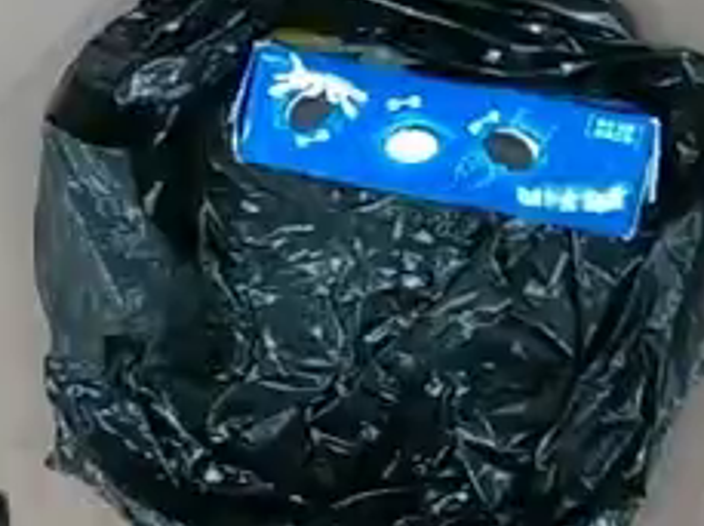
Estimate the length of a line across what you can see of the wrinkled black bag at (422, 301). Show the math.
True size ≈ 32.1 cm
Edge pixels: (117, 18), (638, 502)
Size in the image = √((638 − 117)² + (502 − 18)²) = 711 px
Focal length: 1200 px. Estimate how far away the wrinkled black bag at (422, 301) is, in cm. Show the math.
Depth = focal length × true size / size in the image = 1200 × 32.1 / 711 = 54.2 cm
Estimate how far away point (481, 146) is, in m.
0.505
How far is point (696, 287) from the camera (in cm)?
52.5
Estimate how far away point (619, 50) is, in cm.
51.5
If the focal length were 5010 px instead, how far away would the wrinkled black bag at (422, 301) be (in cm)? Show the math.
Depth = focal length × true size / size in the image = 5010 × 32.1 / 711 = 226.2 cm
